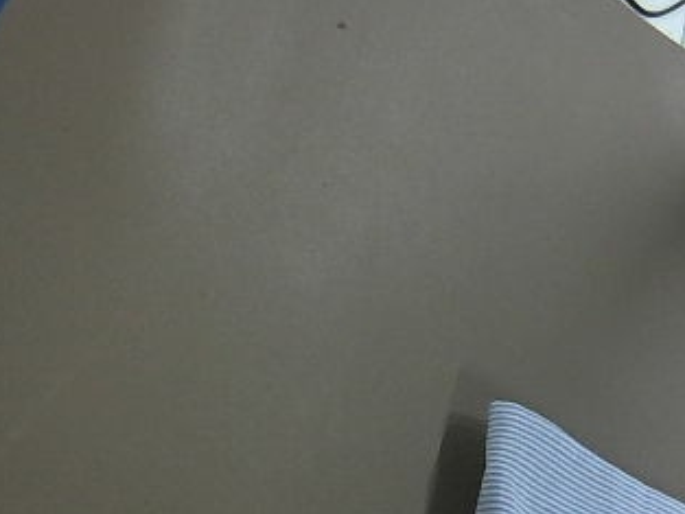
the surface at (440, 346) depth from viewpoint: 40.4 cm.
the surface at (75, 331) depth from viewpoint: 32.2 cm.
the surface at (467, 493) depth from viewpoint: 39.3 cm.
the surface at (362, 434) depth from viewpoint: 37.3 cm.
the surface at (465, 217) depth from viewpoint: 43.0 cm.
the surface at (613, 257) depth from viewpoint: 47.5 cm.
